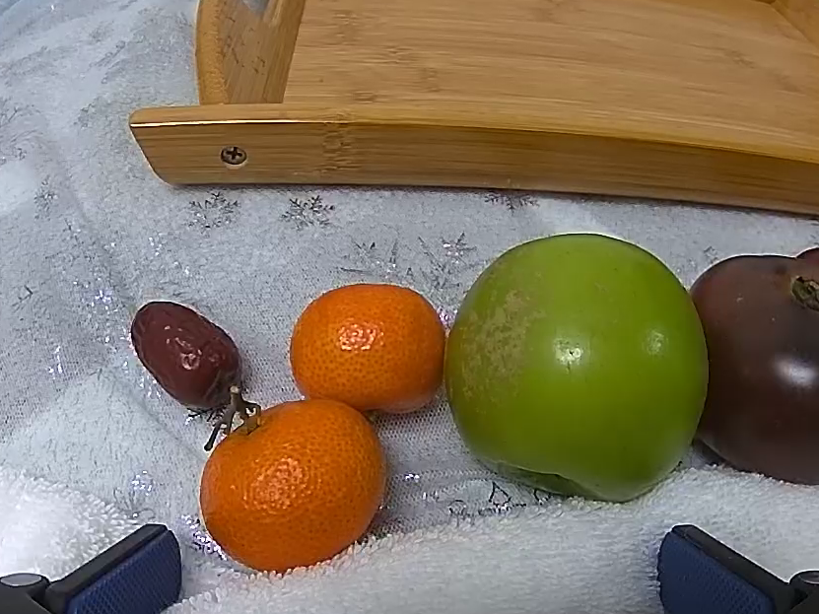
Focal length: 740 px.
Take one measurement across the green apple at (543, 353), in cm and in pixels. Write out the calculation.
Actual size ≈ 5.5 cm
Edges: (452, 327), (704, 399)
Size in pixels = √((704 - 452)² + (399 - 327)²) = 262 px
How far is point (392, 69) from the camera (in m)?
0.273
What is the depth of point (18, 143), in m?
0.246
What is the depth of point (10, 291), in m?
0.193
